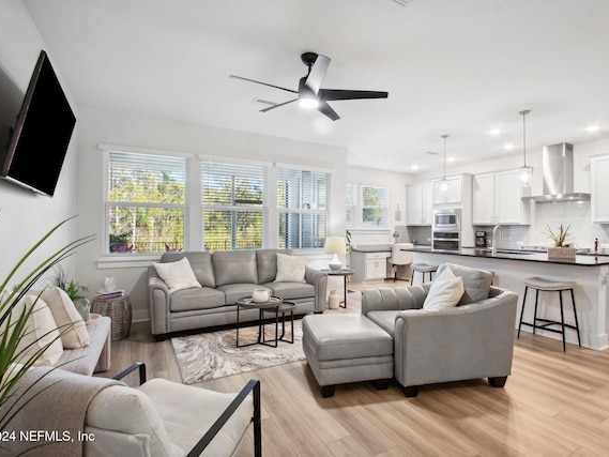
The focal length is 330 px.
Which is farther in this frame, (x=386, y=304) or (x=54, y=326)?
(x=386, y=304)

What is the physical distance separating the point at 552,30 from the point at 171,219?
4676 mm

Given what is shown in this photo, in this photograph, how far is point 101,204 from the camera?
14.3ft

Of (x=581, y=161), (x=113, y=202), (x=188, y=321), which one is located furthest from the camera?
(x=581, y=161)

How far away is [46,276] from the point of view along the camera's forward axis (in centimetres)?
315

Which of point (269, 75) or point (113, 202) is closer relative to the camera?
point (269, 75)

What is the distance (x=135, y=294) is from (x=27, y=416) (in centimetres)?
380

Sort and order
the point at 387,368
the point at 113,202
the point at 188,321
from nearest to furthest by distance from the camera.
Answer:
1. the point at 387,368
2. the point at 188,321
3. the point at 113,202

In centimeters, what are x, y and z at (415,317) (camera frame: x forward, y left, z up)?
(236, -82, -65)

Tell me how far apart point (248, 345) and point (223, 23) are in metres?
2.96

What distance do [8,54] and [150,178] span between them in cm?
252

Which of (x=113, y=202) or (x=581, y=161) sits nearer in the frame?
(x=113, y=202)

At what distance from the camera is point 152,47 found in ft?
9.36

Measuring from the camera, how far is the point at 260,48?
280cm

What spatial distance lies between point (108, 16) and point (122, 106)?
194 centimetres

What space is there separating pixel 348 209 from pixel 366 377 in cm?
565

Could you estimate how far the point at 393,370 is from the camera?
2498 millimetres

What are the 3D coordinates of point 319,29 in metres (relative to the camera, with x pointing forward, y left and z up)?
(2.51, -0.12, 1.53)

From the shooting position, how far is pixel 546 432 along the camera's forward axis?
1963 millimetres

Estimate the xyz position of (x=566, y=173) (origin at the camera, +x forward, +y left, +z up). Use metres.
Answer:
(5.25, -4.37, 0.91)

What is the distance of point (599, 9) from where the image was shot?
2137 mm

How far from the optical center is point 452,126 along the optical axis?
15.2ft

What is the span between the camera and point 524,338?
359 cm
